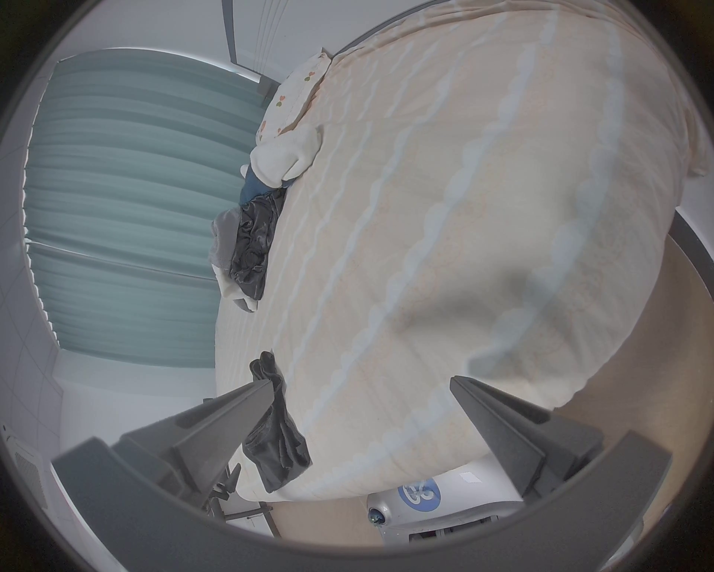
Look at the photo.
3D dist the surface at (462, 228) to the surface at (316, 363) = 7.8 inches.
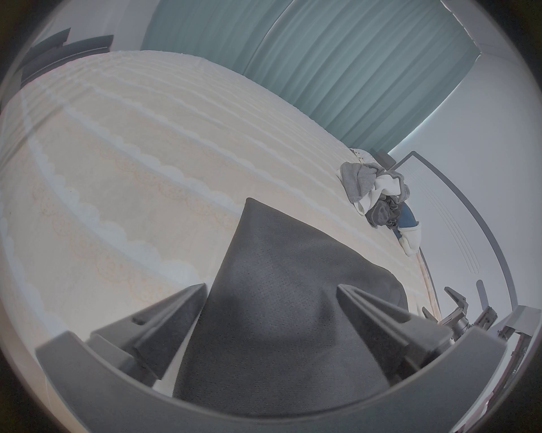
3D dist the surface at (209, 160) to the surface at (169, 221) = 3.6 inches.
